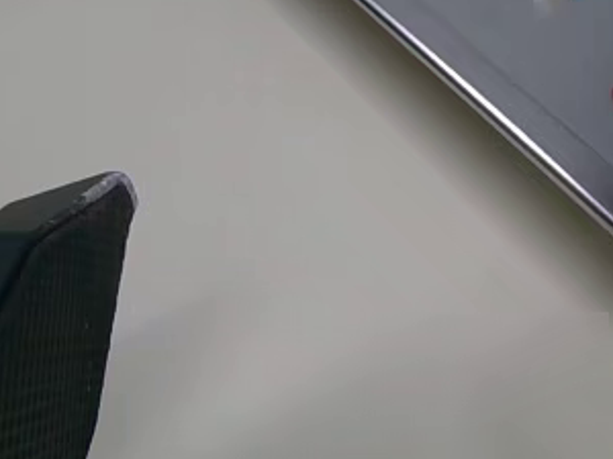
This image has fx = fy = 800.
Query: Depth estimate for the spot at pixel x=524, y=409, please. (Unit: mm) Roughly is fine. Tell me briefly.
Result: Looks like 152 mm.
Query: How far is the spot at pixel x=401, y=196 from where the picture was taken? (Unit: mm) Roughly is fine. Tell me briefly.
Result: About 182 mm.
Query: What depth would a depth sensor at the camera report for the spot at pixel x=440, y=353? (Unit: mm) Roughly is fine. Tell me briefly.
Result: Somewhere near 160 mm.
Query: For the spot at pixel x=540, y=349 and the spot at pixel x=84, y=394, how much farther from the camera is the first? (Unit: mm) Roughly is fine. Answer in a sentence.
Result: It's 74 mm deeper.
Query: Can you tell me which is farther away, the spot at pixel x=423, y=382 or the spot at pixel x=254, y=15? Tell me briefly.
Result: The spot at pixel x=254, y=15.
Query: how far is it the spot at pixel x=254, y=15 to the spot at pixel x=423, y=382
(Unit: mm) Roughly is fine. Tell me briefly.
Result: Looks like 116 mm.
Query: The spot at pixel x=401, y=196 to the spot at pixel x=540, y=349, how far? (Unit: mm) Roughly is fine. Tell me briefly.
Result: Somewhere around 46 mm.
Query: Estimate how far the spot at pixel x=524, y=409 lies from the spot at pixel x=84, y=394 in the physical scene. (Unit: mm) Roughly is fine. Tell me briefly.
Result: Approximately 94 mm.
